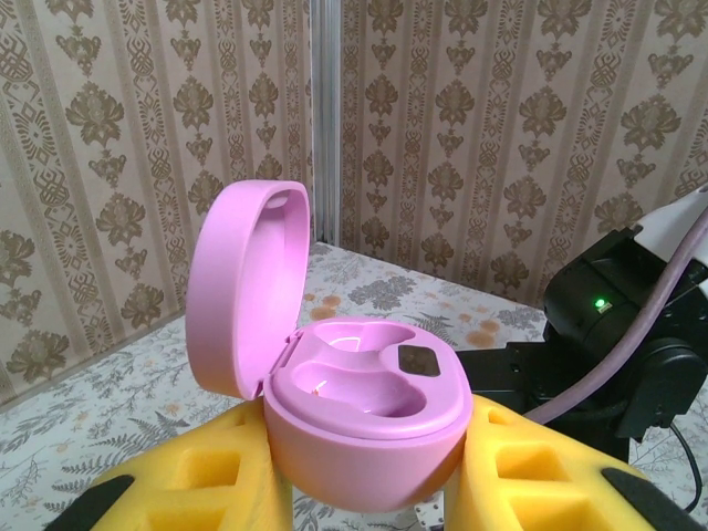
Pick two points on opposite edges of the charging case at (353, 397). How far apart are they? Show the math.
Physical size ≈ 5.6 cm
Endpoints: (201, 231), (438, 489)
Apparent size = √((438 - 201)² + (489 - 231)²) = 350 px
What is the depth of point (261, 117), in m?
0.74
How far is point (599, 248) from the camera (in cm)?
25.2
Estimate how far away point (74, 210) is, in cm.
52.5
